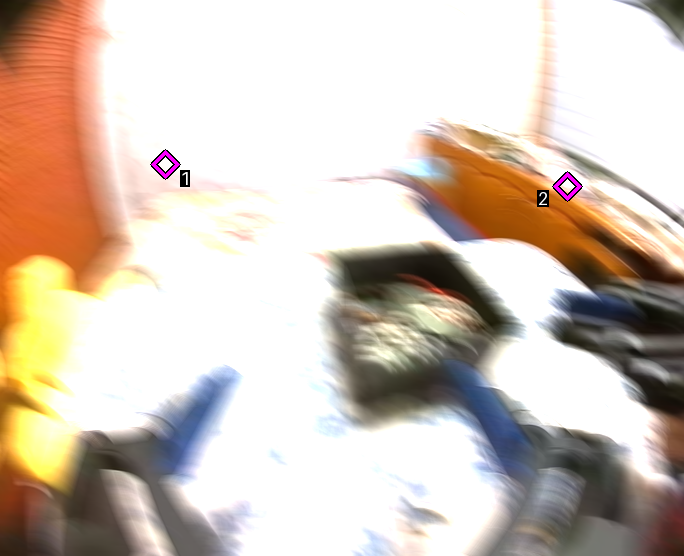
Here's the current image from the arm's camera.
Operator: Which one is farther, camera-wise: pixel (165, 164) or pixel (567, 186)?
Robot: Probably pixel (165, 164).
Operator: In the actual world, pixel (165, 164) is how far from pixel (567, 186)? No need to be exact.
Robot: Around 2501 mm.
